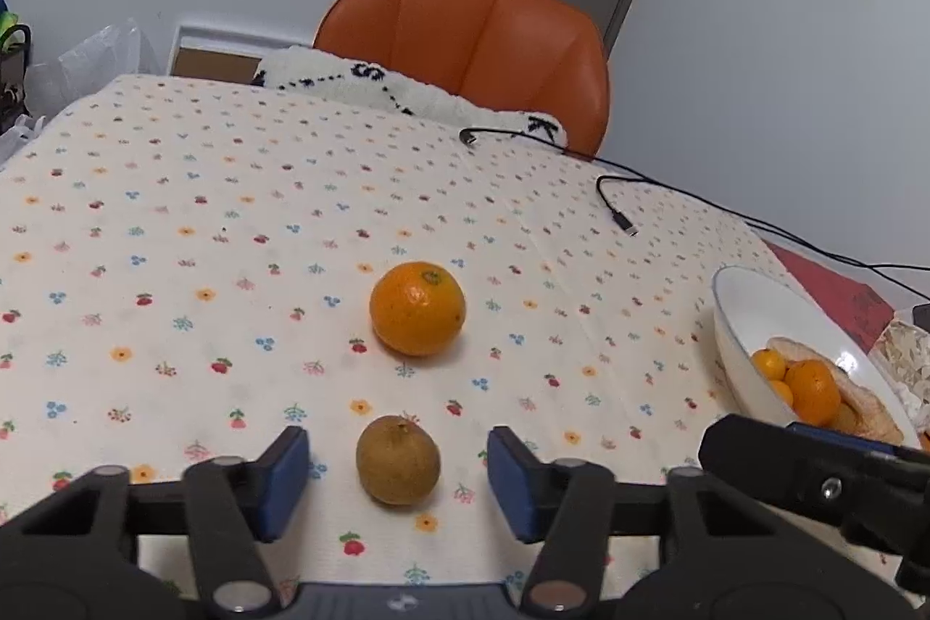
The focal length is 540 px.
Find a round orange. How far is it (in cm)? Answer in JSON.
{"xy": [415, 302], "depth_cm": 20.4}
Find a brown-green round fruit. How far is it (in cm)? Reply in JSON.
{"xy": [399, 465], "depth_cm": 15.4}
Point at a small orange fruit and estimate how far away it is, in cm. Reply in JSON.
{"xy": [778, 361], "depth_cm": 26.3}
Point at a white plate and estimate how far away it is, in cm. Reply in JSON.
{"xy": [754, 312], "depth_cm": 32.6}
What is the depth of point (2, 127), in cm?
122.2
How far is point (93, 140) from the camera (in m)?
0.29
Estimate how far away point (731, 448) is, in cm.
11.4
